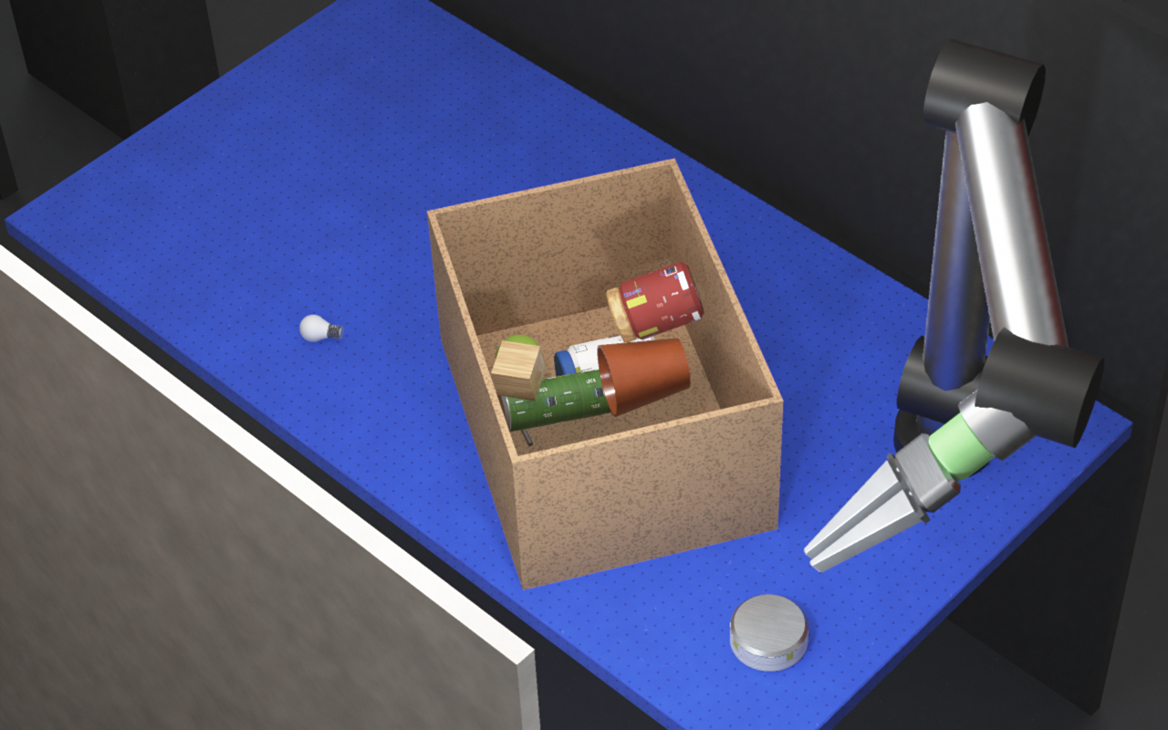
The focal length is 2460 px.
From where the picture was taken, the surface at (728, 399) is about 9.4 ft away.
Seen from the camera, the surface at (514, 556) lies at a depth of 9.1 ft.
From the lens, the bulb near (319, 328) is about 9.8 ft away.
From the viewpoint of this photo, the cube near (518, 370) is 9.1 ft away.
